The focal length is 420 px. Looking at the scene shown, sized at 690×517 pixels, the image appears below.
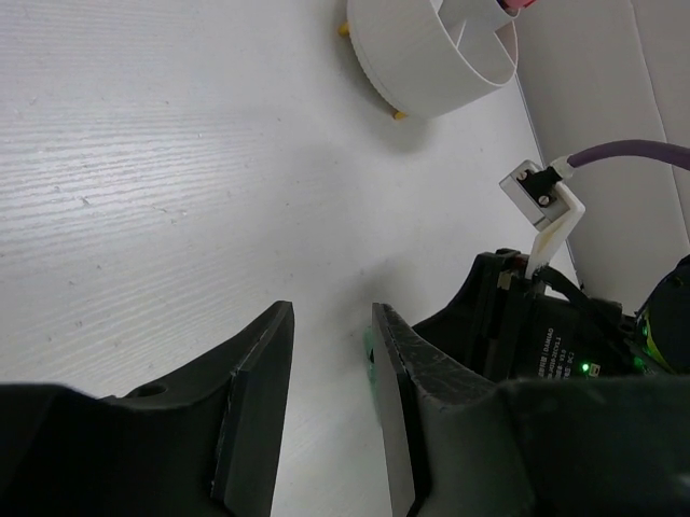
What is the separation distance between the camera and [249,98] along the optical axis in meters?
0.292

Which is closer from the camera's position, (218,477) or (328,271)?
(218,477)

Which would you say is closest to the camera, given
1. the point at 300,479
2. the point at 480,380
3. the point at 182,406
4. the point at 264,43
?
the point at 182,406

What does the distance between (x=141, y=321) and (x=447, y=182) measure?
1.088 feet

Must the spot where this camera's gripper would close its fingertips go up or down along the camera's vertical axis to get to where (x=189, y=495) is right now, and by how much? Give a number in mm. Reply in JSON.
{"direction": "down", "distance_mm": 18}

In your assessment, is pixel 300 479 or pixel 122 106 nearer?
pixel 122 106

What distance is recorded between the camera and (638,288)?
0.672 metres

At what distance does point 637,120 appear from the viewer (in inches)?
23.63

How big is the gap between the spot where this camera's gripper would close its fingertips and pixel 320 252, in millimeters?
166

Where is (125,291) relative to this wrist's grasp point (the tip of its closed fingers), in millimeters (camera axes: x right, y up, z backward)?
(-110, 2, -69)

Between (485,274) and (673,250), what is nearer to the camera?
(485,274)

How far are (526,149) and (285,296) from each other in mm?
479

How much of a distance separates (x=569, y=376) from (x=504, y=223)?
0.315 m

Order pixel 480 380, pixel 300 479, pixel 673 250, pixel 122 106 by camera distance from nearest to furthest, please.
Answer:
pixel 480 380, pixel 122 106, pixel 300 479, pixel 673 250

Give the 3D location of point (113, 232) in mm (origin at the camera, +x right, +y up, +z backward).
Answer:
(-123, 17, -219)

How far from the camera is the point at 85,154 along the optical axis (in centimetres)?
21.6

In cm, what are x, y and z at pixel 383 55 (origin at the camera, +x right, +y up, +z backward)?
(2.8, 16.8, -33.6)

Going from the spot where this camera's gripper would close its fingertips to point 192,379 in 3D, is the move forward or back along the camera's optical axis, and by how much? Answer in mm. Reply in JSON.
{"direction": "back", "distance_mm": 69}

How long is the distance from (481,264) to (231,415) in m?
0.206

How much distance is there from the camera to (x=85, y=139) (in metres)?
0.217

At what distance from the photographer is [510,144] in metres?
0.570

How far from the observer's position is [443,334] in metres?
0.276

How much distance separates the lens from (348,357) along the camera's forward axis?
0.314m

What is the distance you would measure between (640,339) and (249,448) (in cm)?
17.5

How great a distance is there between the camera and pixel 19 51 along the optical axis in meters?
0.204

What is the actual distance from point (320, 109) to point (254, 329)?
0.264 m

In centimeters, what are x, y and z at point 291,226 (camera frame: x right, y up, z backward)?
(-4.0, 2.7, -29.9)
